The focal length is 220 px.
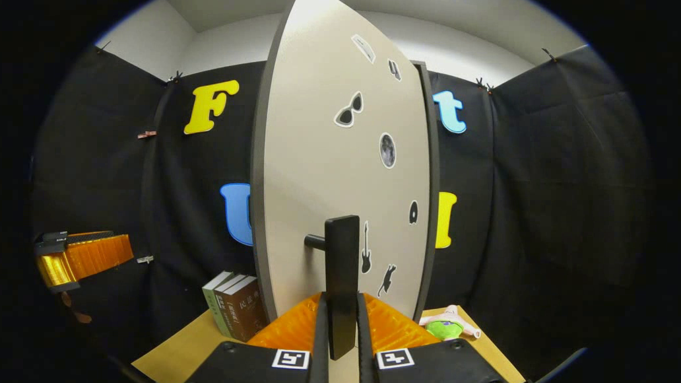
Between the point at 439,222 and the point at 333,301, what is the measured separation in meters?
0.845

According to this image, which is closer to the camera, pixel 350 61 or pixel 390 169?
pixel 350 61

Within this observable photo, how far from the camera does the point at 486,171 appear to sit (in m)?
0.855

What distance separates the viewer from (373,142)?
23.1 centimetres

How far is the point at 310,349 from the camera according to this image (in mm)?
68

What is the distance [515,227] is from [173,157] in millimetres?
1540

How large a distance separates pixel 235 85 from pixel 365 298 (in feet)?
3.270

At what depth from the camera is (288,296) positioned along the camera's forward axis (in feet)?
0.446

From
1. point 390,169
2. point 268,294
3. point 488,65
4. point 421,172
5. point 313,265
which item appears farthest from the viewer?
point 488,65

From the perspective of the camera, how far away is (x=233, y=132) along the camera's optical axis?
0.731 meters

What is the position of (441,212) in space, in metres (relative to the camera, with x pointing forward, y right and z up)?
(0.843, 0.437, -0.102)

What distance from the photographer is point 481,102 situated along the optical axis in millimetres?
867

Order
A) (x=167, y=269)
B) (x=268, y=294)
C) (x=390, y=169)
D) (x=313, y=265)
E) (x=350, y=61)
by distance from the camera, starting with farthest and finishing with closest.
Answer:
(x=167, y=269), (x=390, y=169), (x=350, y=61), (x=313, y=265), (x=268, y=294)

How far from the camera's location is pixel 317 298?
0.131 meters

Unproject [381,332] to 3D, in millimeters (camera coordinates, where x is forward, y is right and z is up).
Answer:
(82, 21, -79)

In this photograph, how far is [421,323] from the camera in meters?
0.523

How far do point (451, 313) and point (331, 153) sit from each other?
736 mm

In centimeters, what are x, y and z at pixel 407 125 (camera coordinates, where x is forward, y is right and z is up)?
(30.2, 10.3, 11.7)

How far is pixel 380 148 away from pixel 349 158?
2.45 inches

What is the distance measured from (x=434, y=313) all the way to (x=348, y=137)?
2.705 feet

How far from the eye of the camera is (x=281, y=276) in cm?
13.5

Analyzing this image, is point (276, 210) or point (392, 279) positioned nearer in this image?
point (276, 210)

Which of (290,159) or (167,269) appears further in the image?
(167,269)
